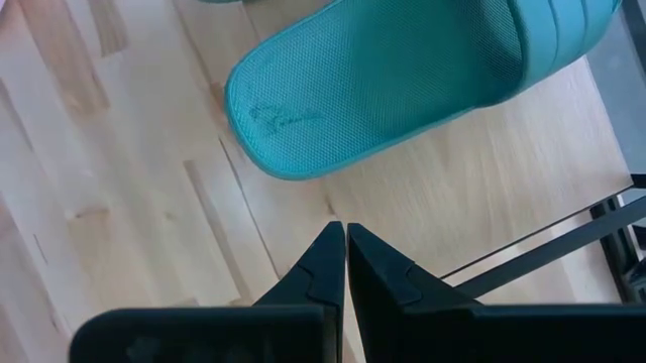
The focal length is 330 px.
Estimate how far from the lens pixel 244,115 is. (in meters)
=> 0.163
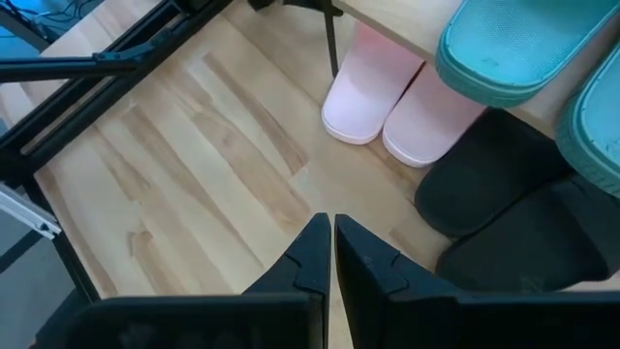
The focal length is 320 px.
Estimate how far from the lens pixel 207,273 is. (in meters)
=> 0.378
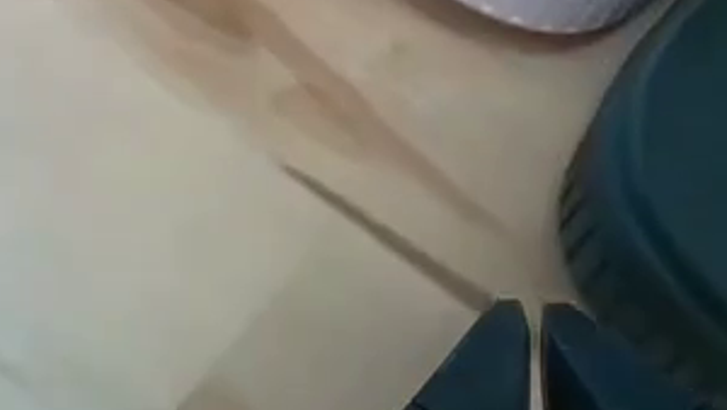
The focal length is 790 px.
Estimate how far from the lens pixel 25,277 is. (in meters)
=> 0.127
